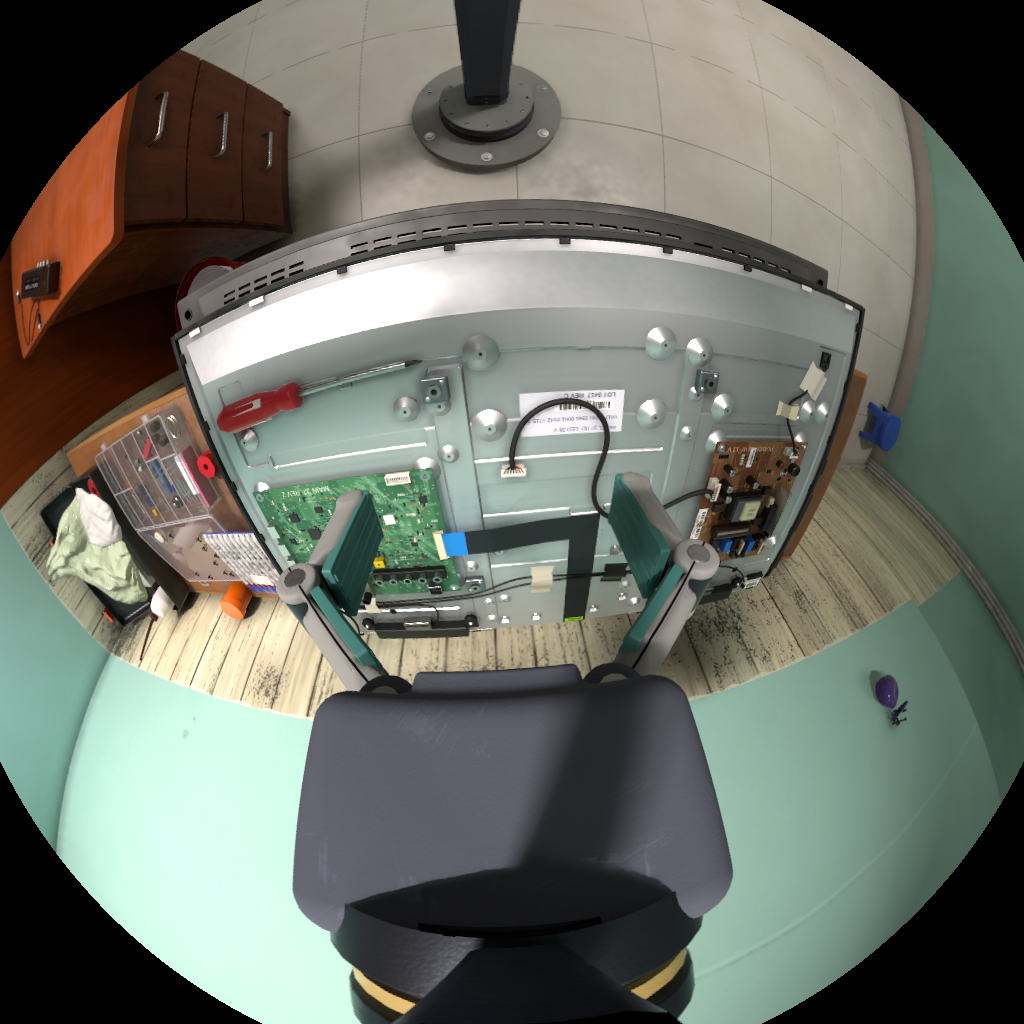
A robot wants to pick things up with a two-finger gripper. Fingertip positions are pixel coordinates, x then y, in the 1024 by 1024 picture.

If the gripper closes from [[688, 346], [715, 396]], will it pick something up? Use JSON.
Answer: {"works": false, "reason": "slips"}

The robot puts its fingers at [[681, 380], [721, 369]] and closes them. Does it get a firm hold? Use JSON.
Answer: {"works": true}

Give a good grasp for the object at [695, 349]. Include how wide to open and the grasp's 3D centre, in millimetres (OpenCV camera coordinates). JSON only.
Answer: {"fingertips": [[675, 382], [728, 364]], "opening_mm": 54, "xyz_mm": [154, -112, 232]}

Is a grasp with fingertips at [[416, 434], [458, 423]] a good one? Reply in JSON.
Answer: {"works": false, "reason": "misses"}

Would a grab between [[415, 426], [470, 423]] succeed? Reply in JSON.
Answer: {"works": false, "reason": "misses"}

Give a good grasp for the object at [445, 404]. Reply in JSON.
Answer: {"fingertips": [[410, 398], [466, 392]]}

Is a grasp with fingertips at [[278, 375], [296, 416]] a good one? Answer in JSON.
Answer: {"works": true}

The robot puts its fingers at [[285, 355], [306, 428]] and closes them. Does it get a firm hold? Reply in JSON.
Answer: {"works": true}

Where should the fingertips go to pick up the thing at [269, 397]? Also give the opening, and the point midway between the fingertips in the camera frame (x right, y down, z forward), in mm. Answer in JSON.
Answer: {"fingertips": [[299, 364], [315, 413]], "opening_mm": 42, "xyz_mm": [-156, -94, 219]}

